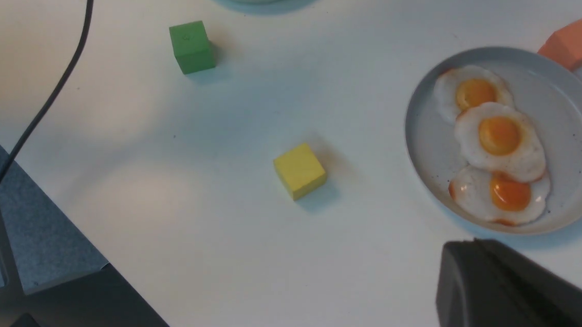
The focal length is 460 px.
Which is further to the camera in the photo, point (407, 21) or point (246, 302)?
point (407, 21)

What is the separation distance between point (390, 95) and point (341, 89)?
0.160 feet

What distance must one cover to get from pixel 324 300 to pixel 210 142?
18.7 centimetres

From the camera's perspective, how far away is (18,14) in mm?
526

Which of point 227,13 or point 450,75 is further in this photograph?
point 227,13

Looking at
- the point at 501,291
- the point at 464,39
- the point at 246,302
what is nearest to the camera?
the point at 501,291

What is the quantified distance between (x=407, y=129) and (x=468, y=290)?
367 millimetres

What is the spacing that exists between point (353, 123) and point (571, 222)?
20.9 centimetres

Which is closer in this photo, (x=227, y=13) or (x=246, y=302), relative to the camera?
(x=246, y=302)

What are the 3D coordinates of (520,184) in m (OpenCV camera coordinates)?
(0.207, 0.019, 0.425)

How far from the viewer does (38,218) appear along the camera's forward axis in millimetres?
1202

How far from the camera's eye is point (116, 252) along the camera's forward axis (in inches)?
17.01

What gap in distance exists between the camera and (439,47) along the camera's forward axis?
1.602 feet

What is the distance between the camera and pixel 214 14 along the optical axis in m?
0.51

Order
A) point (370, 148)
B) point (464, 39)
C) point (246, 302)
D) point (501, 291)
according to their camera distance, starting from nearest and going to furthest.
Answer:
point (501, 291) < point (246, 302) < point (370, 148) < point (464, 39)

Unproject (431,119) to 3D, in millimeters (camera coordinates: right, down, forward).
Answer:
(137, -43, 456)

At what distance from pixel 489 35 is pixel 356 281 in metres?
0.29

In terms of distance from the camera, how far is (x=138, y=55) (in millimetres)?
501

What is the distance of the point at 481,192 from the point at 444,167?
0.04 metres

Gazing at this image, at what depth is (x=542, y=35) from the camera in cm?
48.9

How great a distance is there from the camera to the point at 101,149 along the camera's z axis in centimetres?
46.7

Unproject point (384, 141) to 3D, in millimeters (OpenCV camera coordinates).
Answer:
(91, -22, 456)

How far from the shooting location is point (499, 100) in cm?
45.4
